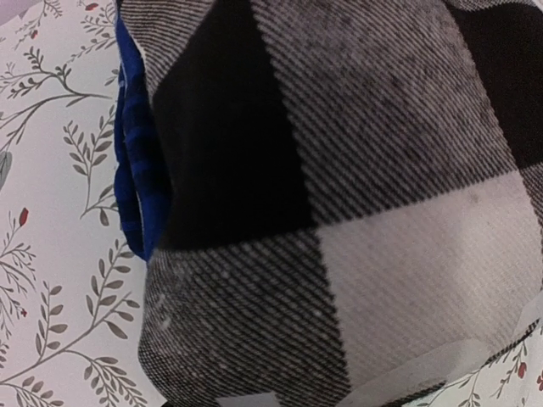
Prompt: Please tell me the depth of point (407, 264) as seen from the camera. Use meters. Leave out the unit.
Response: 0.04

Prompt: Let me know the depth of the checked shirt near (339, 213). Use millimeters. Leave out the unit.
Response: 41

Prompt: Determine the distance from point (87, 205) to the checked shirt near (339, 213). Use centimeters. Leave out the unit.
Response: 11

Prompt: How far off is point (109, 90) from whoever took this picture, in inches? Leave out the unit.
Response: 4

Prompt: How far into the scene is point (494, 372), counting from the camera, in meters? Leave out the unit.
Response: 0.10

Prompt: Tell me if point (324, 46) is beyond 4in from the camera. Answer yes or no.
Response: no

